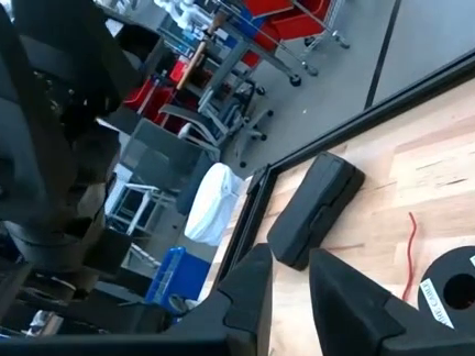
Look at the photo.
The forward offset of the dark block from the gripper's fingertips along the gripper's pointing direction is 0.328 m.
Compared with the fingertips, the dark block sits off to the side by 0.060 m to the right.
